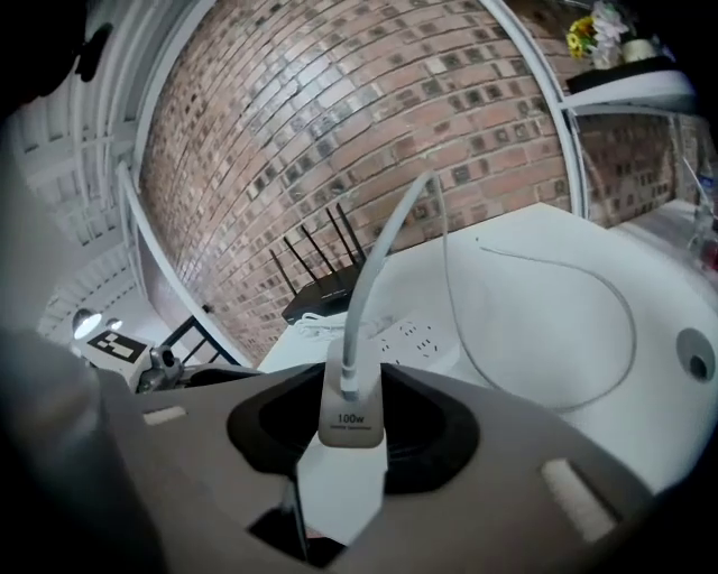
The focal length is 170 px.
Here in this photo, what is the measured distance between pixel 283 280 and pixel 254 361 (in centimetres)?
123.7

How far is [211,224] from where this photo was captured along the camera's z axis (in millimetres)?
699

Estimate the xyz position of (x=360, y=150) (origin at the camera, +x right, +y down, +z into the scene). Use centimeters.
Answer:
(1.0, -36.6, 39.9)

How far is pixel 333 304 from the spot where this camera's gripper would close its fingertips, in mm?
275

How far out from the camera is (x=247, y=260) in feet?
2.475

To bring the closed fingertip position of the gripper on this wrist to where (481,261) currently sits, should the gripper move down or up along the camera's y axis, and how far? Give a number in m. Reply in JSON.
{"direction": "up", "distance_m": 0.093}

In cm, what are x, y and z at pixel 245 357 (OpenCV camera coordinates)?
(-103.1, 68.6, 131.8)

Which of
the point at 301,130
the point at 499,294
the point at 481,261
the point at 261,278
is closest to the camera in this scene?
the point at 499,294

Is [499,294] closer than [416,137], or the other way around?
[499,294]

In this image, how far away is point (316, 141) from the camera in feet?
1.342

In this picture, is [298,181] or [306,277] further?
[306,277]

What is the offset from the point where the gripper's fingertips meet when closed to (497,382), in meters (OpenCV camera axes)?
(0.141, 0.043, 0.014)

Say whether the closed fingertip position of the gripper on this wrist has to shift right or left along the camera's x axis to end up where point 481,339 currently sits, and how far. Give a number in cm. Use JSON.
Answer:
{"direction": "right", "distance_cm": 15.3}

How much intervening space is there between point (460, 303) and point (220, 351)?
5.954 feet

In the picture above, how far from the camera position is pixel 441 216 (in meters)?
0.437

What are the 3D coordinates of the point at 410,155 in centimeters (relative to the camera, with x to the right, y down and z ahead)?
(13.9, -33.7, 37.4)

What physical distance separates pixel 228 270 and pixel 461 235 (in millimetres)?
1128

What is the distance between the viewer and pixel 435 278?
12.42 inches

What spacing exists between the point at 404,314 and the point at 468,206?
37.1 cm

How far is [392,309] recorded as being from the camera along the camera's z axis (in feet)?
1.007

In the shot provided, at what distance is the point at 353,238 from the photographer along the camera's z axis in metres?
0.415

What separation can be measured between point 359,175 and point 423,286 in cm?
36.0

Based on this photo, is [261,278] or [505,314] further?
[261,278]

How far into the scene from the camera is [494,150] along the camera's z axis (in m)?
0.297

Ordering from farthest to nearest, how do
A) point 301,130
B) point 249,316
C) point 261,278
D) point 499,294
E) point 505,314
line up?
point 249,316 → point 261,278 → point 301,130 → point 499,294 → point 505,314

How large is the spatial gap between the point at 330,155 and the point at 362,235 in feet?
0.877

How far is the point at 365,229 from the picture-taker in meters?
0.524
